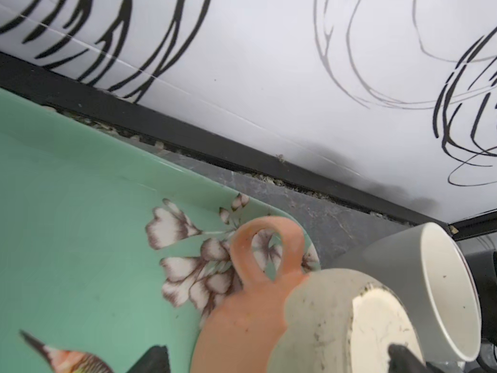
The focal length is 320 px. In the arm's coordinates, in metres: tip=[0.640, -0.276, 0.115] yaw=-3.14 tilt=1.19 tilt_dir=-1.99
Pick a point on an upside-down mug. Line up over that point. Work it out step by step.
Upside-down mug: at (270, 360)
Spot straight below the gripper: (135, 366)
Error right in the picture ~ 0.026 m
Error up in the picture ~ 0.001 m
Picture right, in the arm's axes = (cos(yaw), sin(yaw)) = (cos(-3.14), sin(-3.14)) = (-1.000, -0.002)
Picture up, in the arm's axes = (-sin(yaw), cos(yaw)) = (0.002, -1.000)
Move = error right * picture right + error up * picture up = 0.026 * (-1.000, -0.002) + 0.001 * (0.002, -1.000) = (-0.026, -0.001) m
Target = tip + move = (0.640, -0.276) + (-0.026, -0.001) = (0.614, -0.277) m
Distance to move = sqrt((-0.026)**2 + (-0.001)**2) = 0.026 m
Lined up to begin with (within 0.02 m)? 0.026 >= 0.02, so no
